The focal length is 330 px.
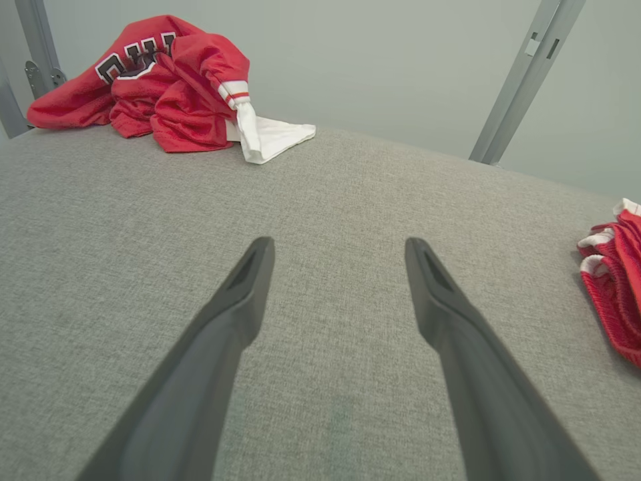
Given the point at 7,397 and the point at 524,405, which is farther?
the point at 7,397

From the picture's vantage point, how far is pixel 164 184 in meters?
0.26

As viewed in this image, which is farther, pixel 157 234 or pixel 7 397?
pixel 157 234

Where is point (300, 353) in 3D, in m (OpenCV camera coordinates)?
(-0.010, 0.058, 0.170)

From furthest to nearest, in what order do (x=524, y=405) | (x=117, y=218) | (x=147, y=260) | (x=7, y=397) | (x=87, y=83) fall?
1. (x=87, y=83)
2. (x=117, y=218)
3. (x=147, y=260)
4. (x=7, y=397)
5. (x=524, y=405)

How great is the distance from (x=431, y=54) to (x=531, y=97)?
226mm

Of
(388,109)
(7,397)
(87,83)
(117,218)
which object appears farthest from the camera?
(388,109)

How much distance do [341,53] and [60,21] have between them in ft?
2.00

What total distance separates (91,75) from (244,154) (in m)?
0.16

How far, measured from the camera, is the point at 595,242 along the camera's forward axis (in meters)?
0.24

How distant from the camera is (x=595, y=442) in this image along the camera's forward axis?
15.7 centimetres

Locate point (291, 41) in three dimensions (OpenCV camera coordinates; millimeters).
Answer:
(-57, -393, 627)

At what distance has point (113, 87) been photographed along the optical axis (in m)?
0.29

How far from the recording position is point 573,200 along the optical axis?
0.36 meters

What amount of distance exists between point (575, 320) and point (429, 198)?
0.14 m

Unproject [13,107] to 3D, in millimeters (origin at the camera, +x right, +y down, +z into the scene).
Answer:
(-637, -276, 654)

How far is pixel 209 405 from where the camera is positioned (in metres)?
0.06

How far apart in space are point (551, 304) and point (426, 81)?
552 mm

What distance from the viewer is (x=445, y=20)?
0.56 m

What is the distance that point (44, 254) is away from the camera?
0.19 metres

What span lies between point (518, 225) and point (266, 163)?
0.23 metres

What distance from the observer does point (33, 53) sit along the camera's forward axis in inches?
26.84
